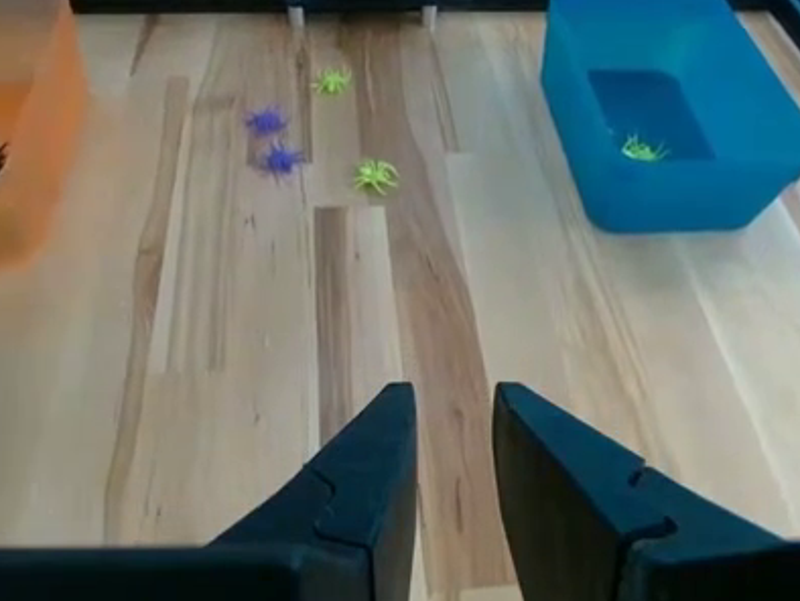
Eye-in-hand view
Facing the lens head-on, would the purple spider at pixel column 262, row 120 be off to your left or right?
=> Right
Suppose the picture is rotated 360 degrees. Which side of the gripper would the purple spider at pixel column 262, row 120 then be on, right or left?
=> Left
